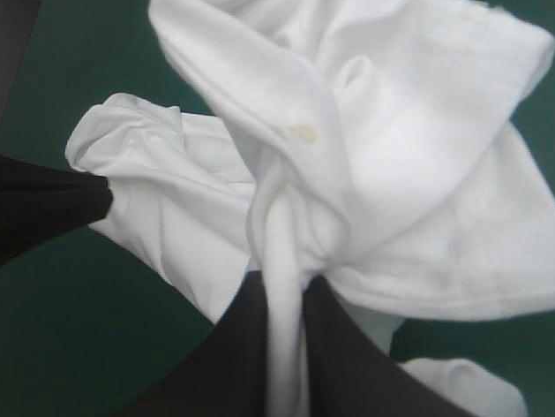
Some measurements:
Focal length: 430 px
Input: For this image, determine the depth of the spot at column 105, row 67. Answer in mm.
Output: roughly 508 millimeters
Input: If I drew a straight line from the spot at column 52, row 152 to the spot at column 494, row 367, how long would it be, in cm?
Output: roughly 52.9 centimeters
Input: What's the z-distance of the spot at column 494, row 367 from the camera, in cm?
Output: roughly 23.7 centimeters
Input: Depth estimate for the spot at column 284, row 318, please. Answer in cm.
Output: roughly 10.1 centimeters
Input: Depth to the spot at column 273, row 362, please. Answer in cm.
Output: roughly 10.0 centimeters
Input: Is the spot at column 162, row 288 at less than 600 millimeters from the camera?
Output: yes
